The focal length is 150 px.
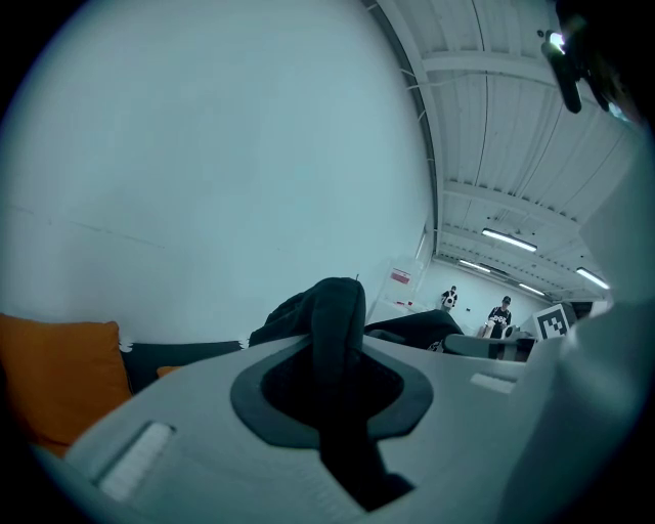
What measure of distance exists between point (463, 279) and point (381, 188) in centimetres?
563.5

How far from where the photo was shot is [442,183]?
193.2 centimetres

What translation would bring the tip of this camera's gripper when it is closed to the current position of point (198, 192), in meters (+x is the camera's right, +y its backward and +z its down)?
(-0.323, -0.182, -0.214)

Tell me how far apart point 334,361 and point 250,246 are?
444 mm

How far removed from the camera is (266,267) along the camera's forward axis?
0.50m

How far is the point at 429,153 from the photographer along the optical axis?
5.353ft

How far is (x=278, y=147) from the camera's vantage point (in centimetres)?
40.2

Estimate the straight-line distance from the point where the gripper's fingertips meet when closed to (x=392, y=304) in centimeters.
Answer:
141.9

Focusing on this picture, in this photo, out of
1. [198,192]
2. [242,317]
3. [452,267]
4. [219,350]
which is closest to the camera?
[198,192]

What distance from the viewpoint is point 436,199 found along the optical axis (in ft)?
8.06

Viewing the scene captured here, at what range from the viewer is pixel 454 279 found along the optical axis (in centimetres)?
446.9

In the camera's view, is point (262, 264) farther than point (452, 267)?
No

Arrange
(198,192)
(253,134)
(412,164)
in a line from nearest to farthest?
(198,192)
(253,134)
(412,164)

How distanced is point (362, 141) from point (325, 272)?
706 mm

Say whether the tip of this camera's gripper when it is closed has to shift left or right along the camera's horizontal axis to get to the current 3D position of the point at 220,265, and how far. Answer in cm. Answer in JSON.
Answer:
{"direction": "left", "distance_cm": 31.2}

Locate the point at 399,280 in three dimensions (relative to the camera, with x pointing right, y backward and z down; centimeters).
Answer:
(68.2, -137.6, 20.8)

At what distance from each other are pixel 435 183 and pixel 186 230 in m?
3.13

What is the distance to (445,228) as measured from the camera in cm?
344.2

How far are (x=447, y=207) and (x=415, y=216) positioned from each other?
5.752 ft

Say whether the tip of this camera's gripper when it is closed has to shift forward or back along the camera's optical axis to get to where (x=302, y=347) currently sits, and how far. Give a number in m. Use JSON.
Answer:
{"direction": "back", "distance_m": 0.023}

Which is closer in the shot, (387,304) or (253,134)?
(253,134)

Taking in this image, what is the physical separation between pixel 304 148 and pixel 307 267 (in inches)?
18.06

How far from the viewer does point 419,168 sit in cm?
148.3

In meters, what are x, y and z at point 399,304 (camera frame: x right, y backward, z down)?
(0.674, -1.337, 0.427)

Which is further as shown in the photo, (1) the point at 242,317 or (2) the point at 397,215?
(2) the point at 397,215

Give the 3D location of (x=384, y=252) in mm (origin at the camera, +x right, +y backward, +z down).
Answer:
(488, -1283, -59)

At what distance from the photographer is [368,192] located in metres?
0.84
